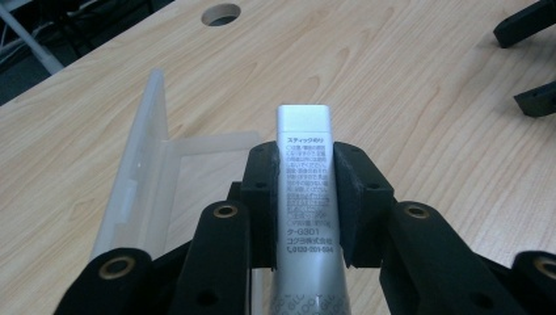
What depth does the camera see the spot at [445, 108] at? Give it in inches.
About 8.9 in.
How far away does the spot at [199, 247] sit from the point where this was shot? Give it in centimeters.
6.1 cm or so.
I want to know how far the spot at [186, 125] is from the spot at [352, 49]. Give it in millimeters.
Around 175 mm.
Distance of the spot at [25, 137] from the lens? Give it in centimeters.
27.5 cm from the camera.
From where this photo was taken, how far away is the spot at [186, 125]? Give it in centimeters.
That's 25.4 cm.
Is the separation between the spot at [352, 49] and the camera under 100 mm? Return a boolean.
False
